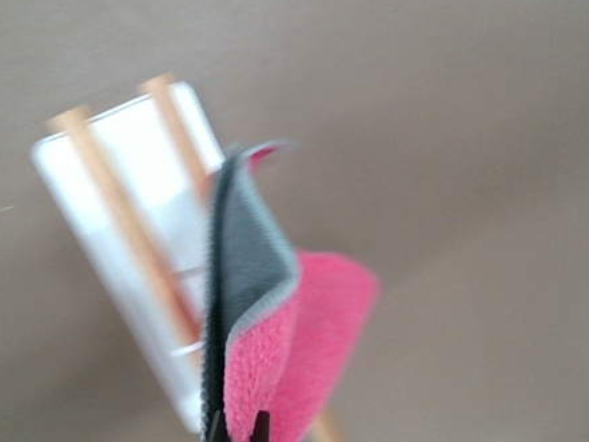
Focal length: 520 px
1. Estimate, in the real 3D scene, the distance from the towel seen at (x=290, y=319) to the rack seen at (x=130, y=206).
approximately 0.173 m
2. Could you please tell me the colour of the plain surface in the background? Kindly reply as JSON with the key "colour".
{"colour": "greyish brown"}
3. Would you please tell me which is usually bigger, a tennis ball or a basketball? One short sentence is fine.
A basketball is bigger than a tennis ball.
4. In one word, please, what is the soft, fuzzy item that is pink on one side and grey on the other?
Cloth
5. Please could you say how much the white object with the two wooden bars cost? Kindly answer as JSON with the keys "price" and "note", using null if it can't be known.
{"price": null, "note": "The price can't be told from the photo."}
